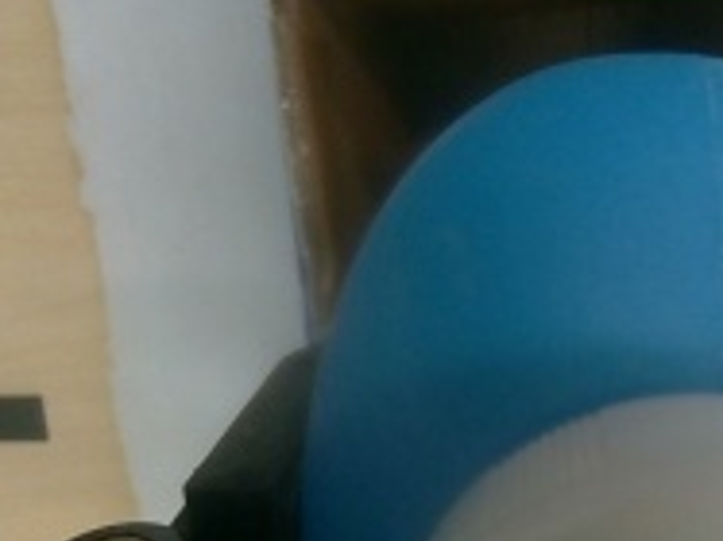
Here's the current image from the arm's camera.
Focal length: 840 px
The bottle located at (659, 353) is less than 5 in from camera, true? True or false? true
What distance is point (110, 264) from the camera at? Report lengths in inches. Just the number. 14.6
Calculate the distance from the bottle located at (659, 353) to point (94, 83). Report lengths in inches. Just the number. 12.8
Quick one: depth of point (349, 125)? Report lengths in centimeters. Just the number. 20.9
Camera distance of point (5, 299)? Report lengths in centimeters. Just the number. 39.6
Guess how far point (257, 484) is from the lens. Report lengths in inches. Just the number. 3.5
